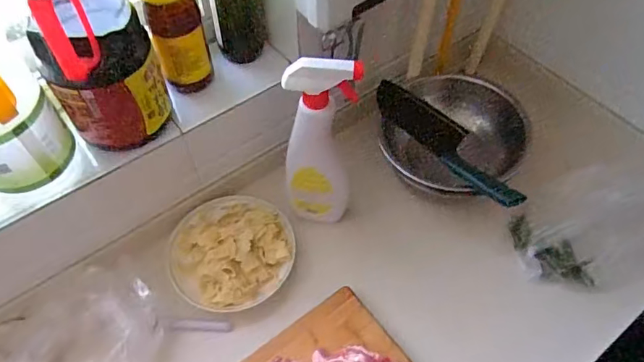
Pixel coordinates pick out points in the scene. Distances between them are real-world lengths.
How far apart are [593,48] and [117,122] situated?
0.770 meters

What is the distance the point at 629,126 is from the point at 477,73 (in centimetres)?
28.7

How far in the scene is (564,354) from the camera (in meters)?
0.802

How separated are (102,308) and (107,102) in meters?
0.267

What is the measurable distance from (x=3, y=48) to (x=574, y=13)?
2.776 feet

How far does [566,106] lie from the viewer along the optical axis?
904 millimetres

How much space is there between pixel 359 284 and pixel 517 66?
0.525 meters

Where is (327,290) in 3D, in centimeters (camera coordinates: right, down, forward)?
(0.8, 16.9, 75.1)

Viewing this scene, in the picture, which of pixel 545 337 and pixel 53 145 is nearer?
pixel 53 145

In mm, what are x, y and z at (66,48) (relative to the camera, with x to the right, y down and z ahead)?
(-252, -131, 479)

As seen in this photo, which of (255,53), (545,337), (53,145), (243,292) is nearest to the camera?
(53,145)

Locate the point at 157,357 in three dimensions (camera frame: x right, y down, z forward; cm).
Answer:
(-21.7, 23.2, 64.1)

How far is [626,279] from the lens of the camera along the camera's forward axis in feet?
2.573

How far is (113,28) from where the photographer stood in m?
0.507

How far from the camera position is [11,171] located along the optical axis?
52.3 cm

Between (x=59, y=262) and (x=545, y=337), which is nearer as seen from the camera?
(x=59, y=262)

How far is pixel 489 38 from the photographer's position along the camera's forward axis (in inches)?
36.94

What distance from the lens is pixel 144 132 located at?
1.982 feet

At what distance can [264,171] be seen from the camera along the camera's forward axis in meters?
0.758

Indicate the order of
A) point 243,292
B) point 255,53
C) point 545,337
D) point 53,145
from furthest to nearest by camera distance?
point 545,337 → point 255,53 → point 243,292 → point 53,145

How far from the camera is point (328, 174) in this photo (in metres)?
0.666

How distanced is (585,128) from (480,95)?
0.265 meters
